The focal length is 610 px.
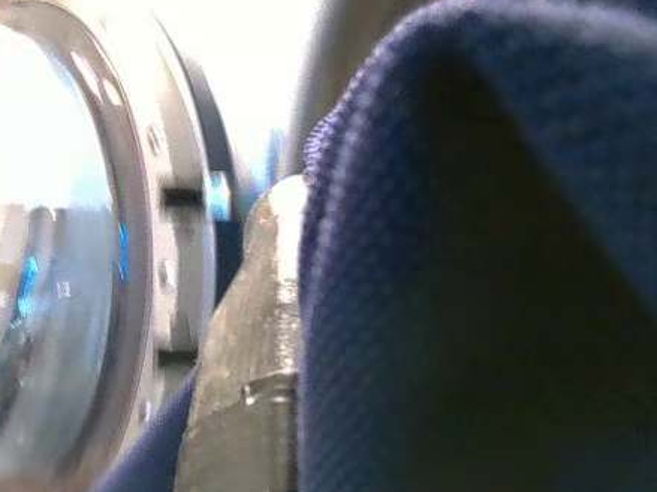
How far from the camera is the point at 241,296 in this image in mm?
71

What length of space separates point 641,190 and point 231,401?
1.65 inches

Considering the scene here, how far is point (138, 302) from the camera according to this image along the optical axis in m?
0.311

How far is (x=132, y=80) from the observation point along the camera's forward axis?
0.323 meters

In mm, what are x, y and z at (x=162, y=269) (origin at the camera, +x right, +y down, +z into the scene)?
(-85, 12, 307)

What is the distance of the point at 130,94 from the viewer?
0.323m

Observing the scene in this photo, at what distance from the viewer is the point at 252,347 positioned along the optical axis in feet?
0.202

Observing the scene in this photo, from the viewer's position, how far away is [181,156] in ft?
1.004

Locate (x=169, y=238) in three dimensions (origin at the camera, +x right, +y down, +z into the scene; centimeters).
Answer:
(-8.1, -0.4, 30.7)

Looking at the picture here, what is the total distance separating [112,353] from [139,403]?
31mm

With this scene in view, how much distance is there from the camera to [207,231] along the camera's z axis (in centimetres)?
30.0

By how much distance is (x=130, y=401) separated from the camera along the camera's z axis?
31.0 cm

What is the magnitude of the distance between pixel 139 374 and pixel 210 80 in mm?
160

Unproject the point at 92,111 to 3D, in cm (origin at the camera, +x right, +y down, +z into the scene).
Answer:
(-13.7, -7.8, 33.9)

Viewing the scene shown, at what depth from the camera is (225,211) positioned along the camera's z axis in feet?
0.986

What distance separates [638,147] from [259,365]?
40mm

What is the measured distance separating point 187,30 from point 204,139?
7.4 cm

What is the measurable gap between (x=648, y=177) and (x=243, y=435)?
1.69 inches
